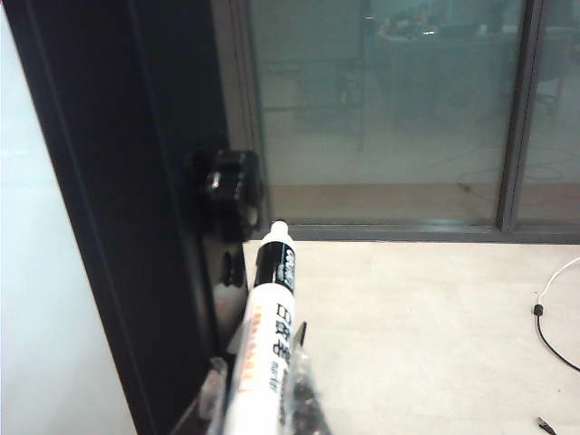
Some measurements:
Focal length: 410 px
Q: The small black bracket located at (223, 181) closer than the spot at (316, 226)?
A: yep
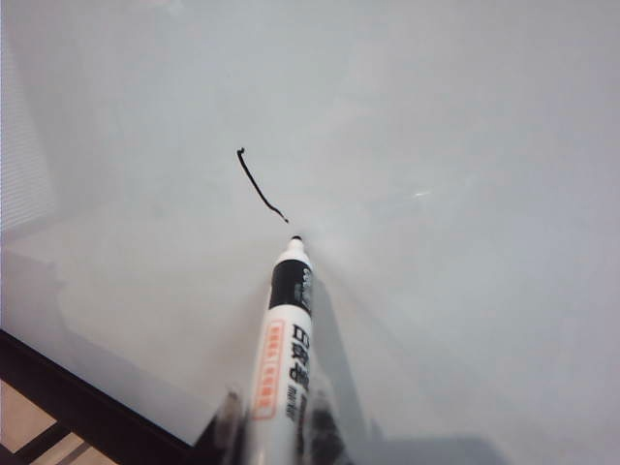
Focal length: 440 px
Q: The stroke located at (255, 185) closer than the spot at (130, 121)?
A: yep
